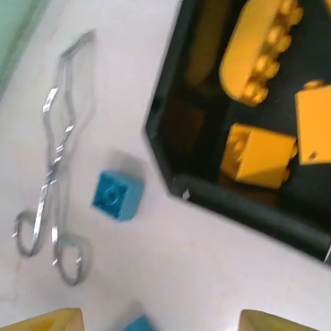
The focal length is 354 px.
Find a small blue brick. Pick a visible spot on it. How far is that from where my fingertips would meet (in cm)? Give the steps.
Where the fingertips would meet: pixel (161, 325), depth ≈ 9.4 cm
Small blue brick: pixel (115, 195), depth ≈ 28.0 cm
Forward = object depth - fingertip depth = 28.0 - 9.4 = 18.6 cm
Right of the fingertips ≈ -3.4 cm
Down from the fingertips ≈ -3.7 cm
Distance = √(forward² + right² + down²) = √(18.6² + (-3.4)² + (-3.7)²) = 19.3 cm
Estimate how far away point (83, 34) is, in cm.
31.0
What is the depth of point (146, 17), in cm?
27.5
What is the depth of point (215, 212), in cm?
22.0
